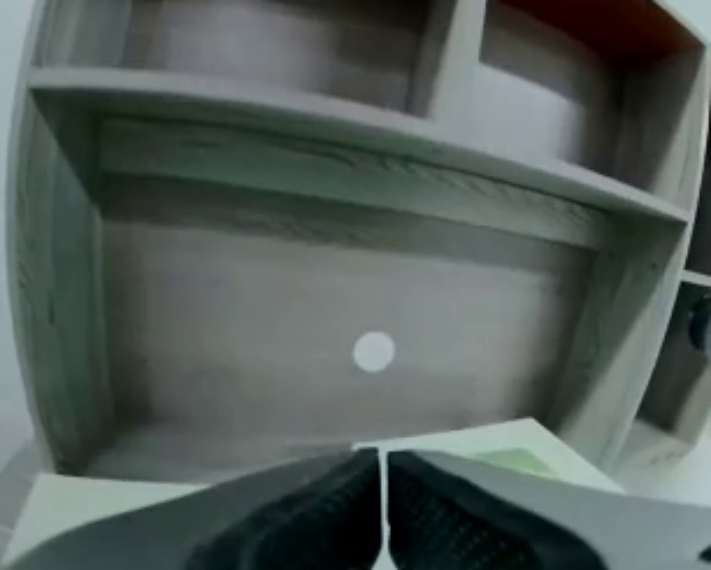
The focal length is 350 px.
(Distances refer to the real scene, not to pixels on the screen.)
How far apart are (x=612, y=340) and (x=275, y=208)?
44.9 cm

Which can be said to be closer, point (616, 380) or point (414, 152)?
point (414, 152)

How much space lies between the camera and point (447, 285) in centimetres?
40.1

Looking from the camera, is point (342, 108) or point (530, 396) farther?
point (530, 396)

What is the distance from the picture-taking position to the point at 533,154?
0.783 feet

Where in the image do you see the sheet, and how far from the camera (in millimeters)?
(521, 450), 336 millimeters

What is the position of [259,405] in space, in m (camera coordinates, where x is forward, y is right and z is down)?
(0.399, -0.115, 0.143)

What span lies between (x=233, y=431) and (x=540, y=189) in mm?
460

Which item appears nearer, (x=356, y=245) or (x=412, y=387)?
(x=356, y=245)

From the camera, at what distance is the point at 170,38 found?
289 mm

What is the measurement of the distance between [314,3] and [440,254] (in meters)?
0.303

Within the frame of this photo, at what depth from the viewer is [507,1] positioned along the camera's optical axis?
1.041 feet

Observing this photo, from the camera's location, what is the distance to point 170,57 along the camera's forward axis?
29.4 cm

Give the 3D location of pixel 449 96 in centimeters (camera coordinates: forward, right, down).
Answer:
(24.4, 7.1, -14.6)

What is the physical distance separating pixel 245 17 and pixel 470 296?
39.6cm

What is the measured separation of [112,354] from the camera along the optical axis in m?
0.355

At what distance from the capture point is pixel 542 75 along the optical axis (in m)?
0.357

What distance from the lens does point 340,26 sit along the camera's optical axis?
1.024 ft
